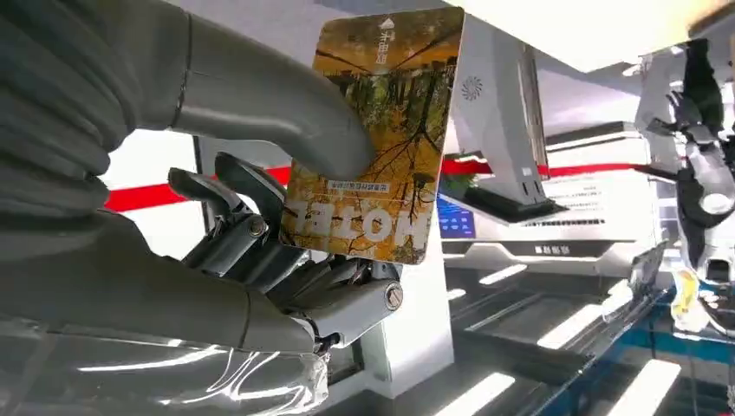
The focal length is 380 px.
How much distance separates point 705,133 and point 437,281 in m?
2.753

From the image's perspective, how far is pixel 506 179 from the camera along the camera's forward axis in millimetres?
1398

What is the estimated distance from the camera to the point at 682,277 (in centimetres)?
173.8

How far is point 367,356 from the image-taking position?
12.638 feet

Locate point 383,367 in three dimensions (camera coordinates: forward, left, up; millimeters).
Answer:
(3608, -150, -1514)

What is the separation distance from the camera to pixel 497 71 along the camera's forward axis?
136.0cm

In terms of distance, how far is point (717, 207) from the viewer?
1.456m

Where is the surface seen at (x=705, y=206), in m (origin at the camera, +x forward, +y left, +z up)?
(1.481, -1.349, 0.018)

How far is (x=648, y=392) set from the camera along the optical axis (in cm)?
268.6

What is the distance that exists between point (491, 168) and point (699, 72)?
1.075m

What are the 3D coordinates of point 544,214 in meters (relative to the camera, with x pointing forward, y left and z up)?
(1.354, -0.641, -0.012)

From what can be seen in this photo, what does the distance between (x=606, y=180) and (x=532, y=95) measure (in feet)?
16.272

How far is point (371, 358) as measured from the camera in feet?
12.415

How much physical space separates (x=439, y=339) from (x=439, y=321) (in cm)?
18.8

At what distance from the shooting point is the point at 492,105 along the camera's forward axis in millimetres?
1378

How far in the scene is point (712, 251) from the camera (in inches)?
58.61
